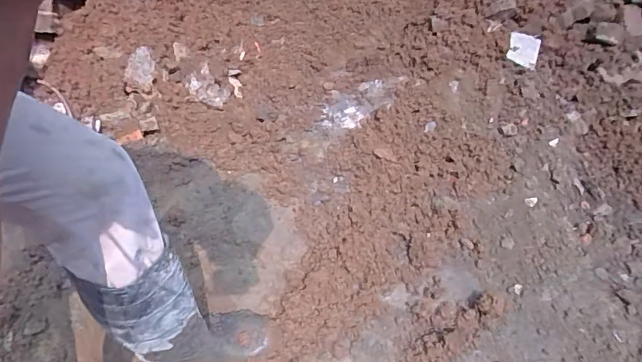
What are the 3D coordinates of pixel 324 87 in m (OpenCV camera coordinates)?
(0.010, -0.302, 1.437)

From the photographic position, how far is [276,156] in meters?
1.24

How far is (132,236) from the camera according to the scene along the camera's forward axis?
1.891 ft

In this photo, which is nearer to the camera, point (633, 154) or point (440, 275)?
point (440, 275)

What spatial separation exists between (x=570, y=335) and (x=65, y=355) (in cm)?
109.3

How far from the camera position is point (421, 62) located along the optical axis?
1.42 m

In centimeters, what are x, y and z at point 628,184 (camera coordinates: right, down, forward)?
(88.5, 1.1, 128.3)

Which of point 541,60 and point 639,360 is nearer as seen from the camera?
point 639,360

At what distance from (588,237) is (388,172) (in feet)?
1.83

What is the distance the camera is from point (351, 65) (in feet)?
5.06

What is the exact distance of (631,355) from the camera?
0.97m

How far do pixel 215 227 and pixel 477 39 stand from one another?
3.353ft

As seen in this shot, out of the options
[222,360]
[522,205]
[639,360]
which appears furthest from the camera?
[522,205]

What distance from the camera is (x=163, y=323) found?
0.70 m

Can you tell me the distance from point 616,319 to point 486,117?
652 millimetres

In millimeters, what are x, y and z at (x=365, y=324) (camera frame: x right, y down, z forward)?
(100, 321, 995)

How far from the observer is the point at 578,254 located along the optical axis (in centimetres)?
115.0

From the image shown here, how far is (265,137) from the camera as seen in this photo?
1.28m

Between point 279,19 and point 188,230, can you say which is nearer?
point 188,230

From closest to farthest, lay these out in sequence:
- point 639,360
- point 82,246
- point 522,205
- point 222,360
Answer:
point 82,246 < point 222,360 < point 639,360 < point 522,205

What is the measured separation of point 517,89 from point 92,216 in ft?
4.14

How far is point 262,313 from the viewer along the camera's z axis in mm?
983

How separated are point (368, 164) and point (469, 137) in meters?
0.35
